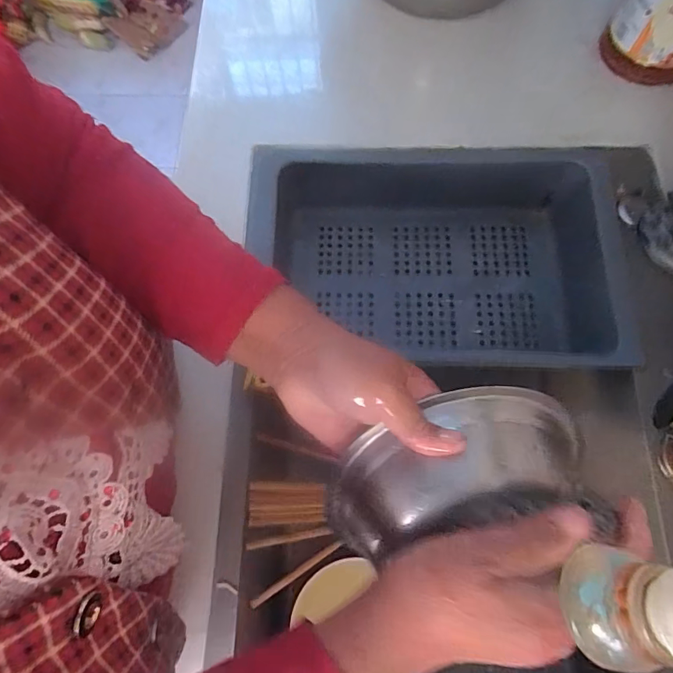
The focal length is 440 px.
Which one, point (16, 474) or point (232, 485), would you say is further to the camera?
point (232, 485)

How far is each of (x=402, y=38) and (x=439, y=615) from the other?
0.70 metres

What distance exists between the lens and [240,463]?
409 mm

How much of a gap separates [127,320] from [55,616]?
143mm

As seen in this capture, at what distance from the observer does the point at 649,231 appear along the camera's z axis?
444 millimetres

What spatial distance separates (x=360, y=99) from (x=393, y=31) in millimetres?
178

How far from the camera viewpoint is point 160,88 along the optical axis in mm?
1505

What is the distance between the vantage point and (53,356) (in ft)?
0.60

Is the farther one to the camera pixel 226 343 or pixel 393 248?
pixel 393 248

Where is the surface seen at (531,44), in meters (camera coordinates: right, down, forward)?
(0.257, -0.385, 0.582)

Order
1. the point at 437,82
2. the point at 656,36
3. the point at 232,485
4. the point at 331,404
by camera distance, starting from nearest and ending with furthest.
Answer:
1. the point at 331,404
2. the point at 232,485
3. the point at 656,36
4. the point at 437,82

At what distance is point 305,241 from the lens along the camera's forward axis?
0.56 m

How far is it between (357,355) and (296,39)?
2.327 ft

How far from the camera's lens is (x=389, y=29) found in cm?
61.9

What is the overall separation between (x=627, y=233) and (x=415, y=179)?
23.1 centimetres

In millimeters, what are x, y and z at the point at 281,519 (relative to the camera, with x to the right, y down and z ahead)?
(-51, 169, 409)

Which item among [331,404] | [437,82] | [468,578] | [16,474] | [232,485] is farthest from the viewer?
[437,82]

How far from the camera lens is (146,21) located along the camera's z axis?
1581mm

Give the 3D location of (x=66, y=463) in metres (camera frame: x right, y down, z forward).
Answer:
(-0.130, 0.061, 0.212)

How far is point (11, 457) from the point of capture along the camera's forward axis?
0.19 meters

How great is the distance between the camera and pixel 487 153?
0.50 metres

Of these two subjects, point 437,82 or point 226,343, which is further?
point 437,82

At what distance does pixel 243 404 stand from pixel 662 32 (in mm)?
570
